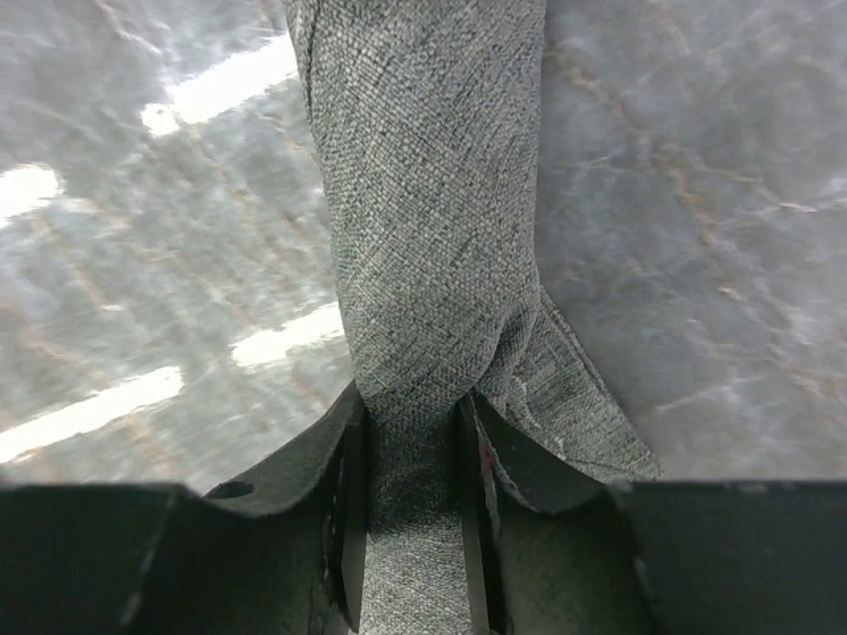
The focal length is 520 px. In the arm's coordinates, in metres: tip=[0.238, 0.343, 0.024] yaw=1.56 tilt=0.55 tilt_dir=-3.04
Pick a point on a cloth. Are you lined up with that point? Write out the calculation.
Cloth: pixel (421, 91)
Going straight down, the gripper lands at: (414, 391)
Gap right in the picture ≈ 0.004 m
Gap up in the picture ≈ 0.076 m
Picture right, in the arm's axes = (cos(yaw), sin(yaw)) = (cos(1.56), sin(1.56)) = (0.011, 1.000)
Picture up, in the arm's axes = (-sin(yaw), cos(yaw)) = (-1.000, 0.011)
Move = gap right * picture right + gap up * picture up = 0.004 * (0.011, 1.000) + 0.076 * (-1.000, 0.011) = (-0.076, 0.005) m
New position = tip + move = (0.238, 0.343) + (-0.076, 0.005) = (0.162, 0.348) m
Length of the move = sqrt((-0.076)^2 + 0.005^2) = 0.076 m
Lined up (within 0.02 m)? 0.076 >= 0.02, so no
